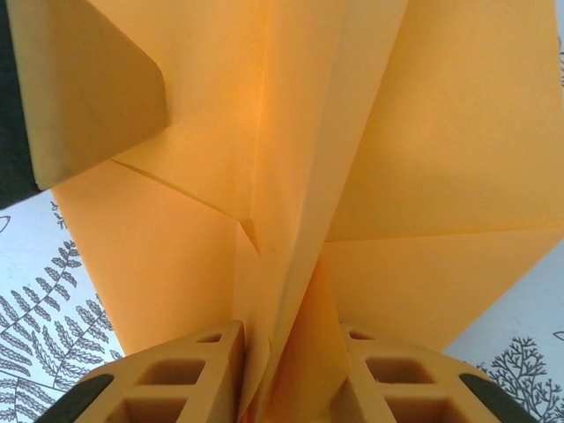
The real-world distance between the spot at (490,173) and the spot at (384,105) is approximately 0.032 meters.
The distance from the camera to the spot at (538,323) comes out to 0.089 meters.
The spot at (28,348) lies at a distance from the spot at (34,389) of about 0.014 meters.
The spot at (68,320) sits 0.111 meters from the camera.
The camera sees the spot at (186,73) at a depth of 0.091 meters.
